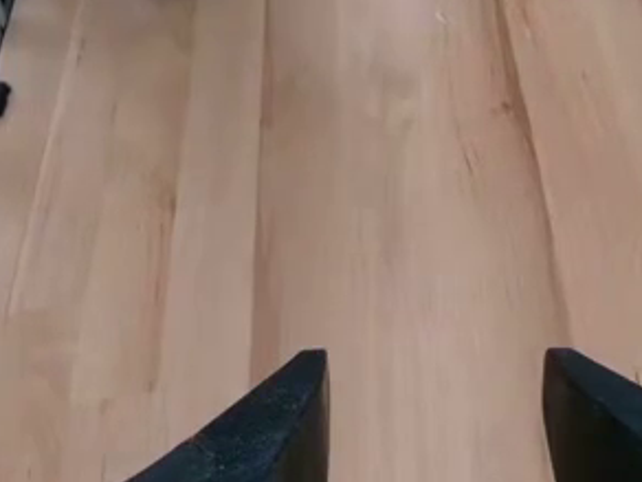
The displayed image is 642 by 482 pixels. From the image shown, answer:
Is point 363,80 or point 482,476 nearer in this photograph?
point 482,476

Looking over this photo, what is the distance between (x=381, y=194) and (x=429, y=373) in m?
0.094

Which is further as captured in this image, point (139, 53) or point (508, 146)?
point (139, 53)

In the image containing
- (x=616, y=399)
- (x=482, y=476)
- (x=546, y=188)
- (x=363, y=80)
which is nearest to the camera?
(x=616, y=399)

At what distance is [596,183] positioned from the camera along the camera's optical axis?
0.987 ft

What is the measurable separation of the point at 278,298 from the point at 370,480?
9.5 centimetres

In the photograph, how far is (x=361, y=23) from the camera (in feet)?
1.327

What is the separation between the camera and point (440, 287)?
30.2 cm

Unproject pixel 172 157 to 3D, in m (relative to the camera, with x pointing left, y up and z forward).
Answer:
(0.080, 0.045, 0.397)

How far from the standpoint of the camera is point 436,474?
25.6 centimetres

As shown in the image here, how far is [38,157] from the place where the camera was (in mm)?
434

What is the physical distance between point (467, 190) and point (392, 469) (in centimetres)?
12.9

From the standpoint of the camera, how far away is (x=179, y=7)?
0.469m

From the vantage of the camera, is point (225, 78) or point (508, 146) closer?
point (508, 146)

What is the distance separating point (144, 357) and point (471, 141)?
181mm

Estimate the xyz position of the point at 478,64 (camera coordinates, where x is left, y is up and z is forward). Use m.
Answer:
(-0.080, 0.089, 0.359)

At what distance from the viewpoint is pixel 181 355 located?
0.325 meters

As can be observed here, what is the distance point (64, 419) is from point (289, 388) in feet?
0.888

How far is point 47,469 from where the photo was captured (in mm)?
320

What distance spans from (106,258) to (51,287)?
0.031 metres

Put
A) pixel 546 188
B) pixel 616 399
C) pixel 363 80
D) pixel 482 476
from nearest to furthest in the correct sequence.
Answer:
pixel 616 399 → pixel 482 476 → pixel 546 188 → pixel 363 80

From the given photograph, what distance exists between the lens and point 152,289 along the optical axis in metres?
0.351

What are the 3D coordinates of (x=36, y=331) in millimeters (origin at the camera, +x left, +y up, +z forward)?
(139, -44, 360)
